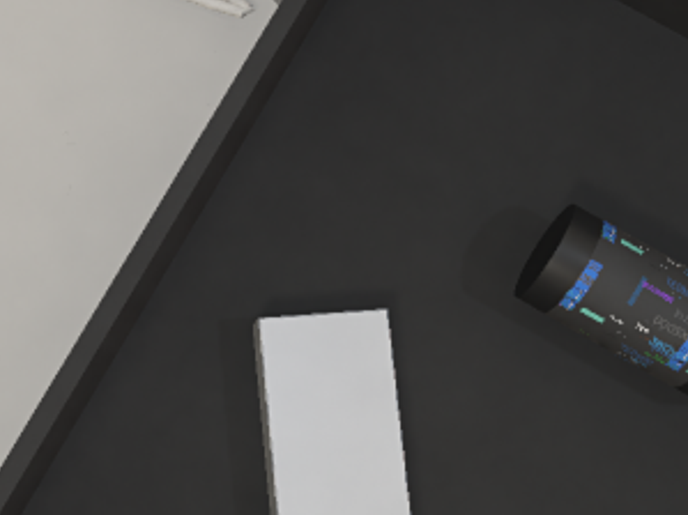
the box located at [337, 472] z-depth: 661mm
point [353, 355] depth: 672mm
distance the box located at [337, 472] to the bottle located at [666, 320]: 166mm
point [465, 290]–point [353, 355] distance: 76mm
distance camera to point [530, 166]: 733mm
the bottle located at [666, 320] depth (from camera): 676mm
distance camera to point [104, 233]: 689mm
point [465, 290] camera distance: 715mm
